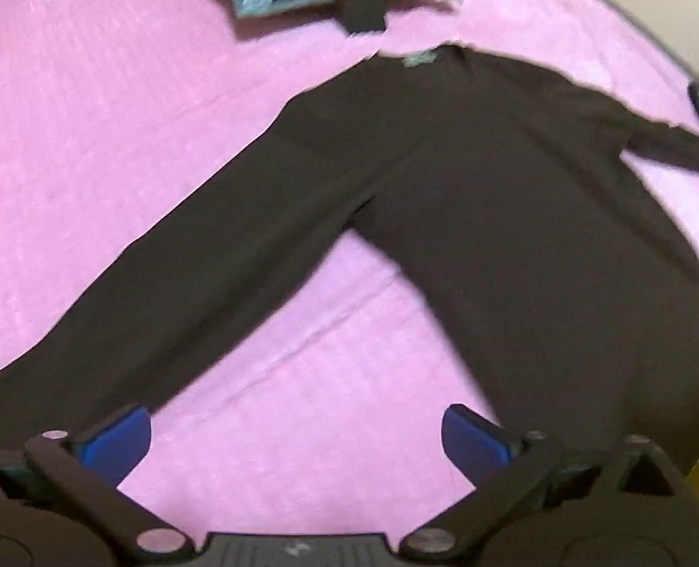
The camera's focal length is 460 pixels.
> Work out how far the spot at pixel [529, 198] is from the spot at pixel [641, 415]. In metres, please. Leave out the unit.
0.282
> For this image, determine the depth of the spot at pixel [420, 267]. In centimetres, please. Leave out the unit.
45.6
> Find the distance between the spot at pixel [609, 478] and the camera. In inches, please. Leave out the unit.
3.1
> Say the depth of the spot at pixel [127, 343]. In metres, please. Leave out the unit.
0.364
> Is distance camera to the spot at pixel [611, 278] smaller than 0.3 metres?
no
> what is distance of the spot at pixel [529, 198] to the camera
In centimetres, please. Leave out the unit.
52.3
